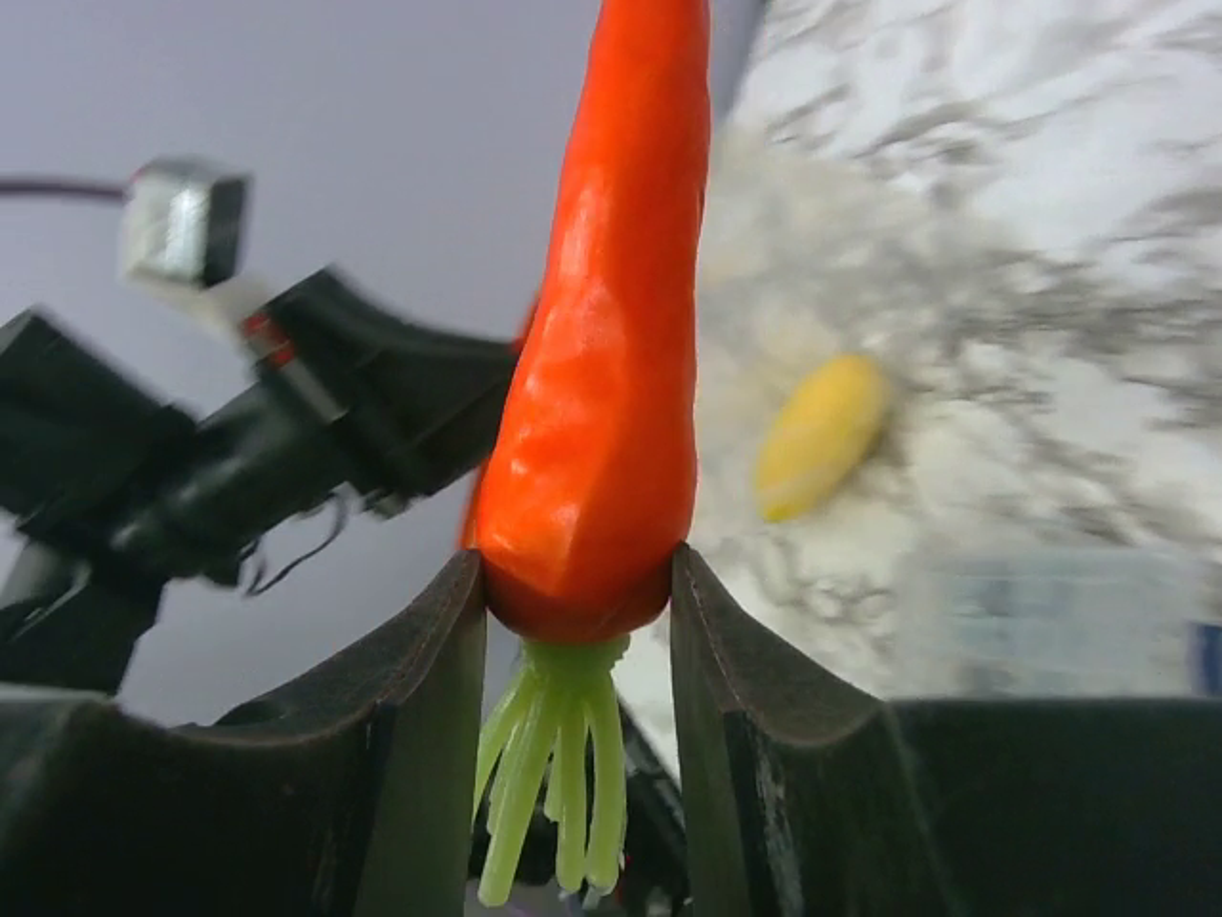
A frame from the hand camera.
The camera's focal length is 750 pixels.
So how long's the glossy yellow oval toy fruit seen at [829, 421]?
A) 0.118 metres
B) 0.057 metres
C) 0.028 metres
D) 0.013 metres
A
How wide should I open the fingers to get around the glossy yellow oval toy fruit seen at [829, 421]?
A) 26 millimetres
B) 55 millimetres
B
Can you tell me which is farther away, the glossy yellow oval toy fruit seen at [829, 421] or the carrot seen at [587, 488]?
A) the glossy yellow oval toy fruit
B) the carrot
A
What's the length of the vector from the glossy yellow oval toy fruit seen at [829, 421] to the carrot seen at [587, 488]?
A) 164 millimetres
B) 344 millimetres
B
